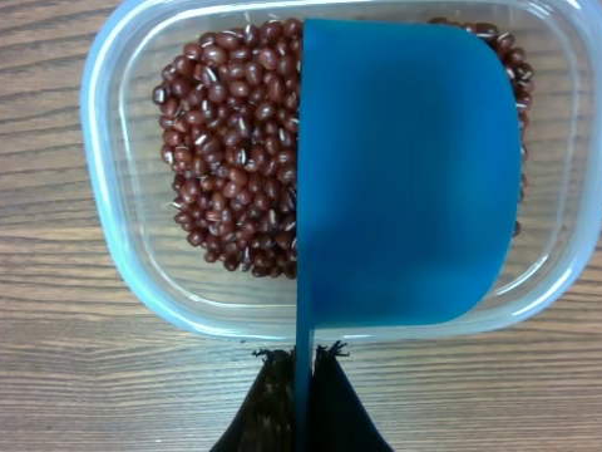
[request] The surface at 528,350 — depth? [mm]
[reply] 221 millimeters
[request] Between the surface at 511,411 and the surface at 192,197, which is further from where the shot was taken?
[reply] the surface at 511,411
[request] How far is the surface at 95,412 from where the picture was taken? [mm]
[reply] 248 millimeters
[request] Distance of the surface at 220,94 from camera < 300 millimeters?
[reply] yes
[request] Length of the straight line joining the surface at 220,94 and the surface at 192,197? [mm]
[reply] 40 millimeters
